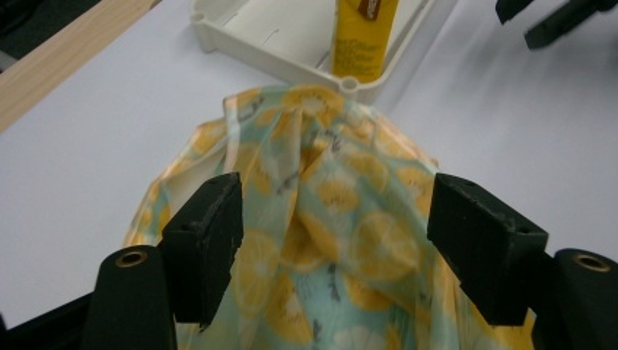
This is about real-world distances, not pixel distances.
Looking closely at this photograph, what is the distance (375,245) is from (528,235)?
128 mm

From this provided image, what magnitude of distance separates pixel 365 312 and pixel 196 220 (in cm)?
17.4

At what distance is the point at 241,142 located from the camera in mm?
194

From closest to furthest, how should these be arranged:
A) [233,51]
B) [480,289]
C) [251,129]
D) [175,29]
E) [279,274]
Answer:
[480,289], [251,129], [279,274], [233,51], [175,29]

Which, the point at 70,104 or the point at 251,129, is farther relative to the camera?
the point at 70,104

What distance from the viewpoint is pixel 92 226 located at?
248mm

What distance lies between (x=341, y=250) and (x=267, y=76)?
0.625 ft

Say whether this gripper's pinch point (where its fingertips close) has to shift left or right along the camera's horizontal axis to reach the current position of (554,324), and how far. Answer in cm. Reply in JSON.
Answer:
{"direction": "right", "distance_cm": 3.9}

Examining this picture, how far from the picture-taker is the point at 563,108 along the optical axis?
293mm

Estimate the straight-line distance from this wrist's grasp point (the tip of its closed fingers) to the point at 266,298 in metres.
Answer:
0.101

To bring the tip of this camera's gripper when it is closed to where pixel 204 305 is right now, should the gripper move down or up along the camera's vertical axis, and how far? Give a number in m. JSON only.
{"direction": "down", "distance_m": 0.022}

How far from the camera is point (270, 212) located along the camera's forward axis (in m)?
0.201

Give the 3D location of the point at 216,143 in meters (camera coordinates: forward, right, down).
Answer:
(0.228, -0.067, -0.023)

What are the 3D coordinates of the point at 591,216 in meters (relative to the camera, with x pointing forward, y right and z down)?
(0.249, 0.224, 0.033)

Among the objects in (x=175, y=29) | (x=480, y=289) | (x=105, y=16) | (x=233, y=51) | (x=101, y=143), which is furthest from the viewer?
(x=105, y=16)

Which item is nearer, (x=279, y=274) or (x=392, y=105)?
(x=279, y=274)

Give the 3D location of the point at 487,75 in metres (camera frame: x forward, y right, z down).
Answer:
(0.310, 0.176, -0.099)

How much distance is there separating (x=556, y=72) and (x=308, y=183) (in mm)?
285

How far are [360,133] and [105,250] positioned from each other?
0.212 meters

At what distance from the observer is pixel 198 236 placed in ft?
0.222

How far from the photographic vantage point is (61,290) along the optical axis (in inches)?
8.96

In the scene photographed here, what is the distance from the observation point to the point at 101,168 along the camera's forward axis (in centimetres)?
27.0

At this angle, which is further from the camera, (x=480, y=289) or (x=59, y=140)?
(x=59, y=140)

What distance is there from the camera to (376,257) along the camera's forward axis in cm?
19.2

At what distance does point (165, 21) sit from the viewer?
0.350 meters

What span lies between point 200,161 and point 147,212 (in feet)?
0.221

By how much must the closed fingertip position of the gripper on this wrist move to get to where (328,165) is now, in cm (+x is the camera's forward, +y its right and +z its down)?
(9.7, 0.3, -1.4)
